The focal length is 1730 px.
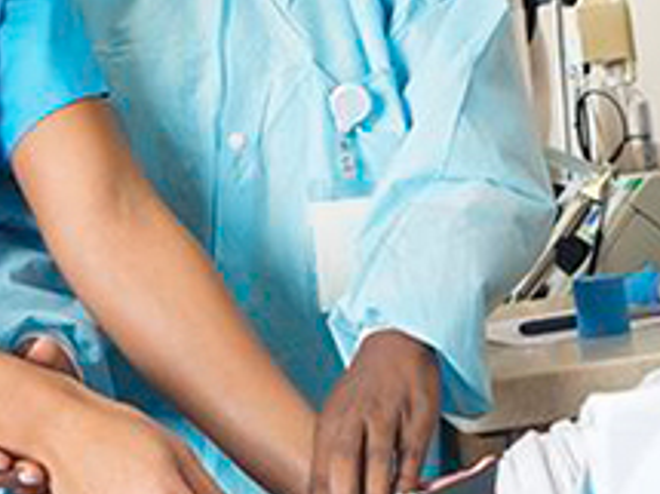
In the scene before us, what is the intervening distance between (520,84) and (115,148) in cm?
41

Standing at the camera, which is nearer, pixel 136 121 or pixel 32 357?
pixel 32 357

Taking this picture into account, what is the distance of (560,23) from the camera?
2725 mm

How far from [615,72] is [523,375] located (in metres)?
1.30

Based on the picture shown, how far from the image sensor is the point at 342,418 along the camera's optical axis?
1.29 metres

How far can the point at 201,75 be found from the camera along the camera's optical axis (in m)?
1.59

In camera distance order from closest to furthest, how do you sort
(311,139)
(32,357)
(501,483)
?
(501,483) < (32,357) < (311,139)

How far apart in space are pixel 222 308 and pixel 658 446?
0.53m

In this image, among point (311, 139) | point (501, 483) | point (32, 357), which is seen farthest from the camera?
point (311, 139)

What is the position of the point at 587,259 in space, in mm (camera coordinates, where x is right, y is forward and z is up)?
(344, 2308, -16)

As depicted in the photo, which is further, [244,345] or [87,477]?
[244,345]

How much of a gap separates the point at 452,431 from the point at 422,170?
27 cm

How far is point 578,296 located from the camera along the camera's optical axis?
168cm

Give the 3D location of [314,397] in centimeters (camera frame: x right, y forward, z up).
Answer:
(-1, 158, -14)

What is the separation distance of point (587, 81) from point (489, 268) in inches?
52.3

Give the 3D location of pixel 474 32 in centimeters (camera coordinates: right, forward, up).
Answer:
(13, 153, 19)

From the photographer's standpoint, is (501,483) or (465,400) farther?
(465,400)

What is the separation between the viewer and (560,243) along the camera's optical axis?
90.5 inches

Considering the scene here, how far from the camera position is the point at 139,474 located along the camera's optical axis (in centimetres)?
110

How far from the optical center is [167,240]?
1390mm

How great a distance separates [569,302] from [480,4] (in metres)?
0.75

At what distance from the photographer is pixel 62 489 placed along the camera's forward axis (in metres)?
1.12

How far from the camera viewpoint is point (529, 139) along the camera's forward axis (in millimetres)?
1544
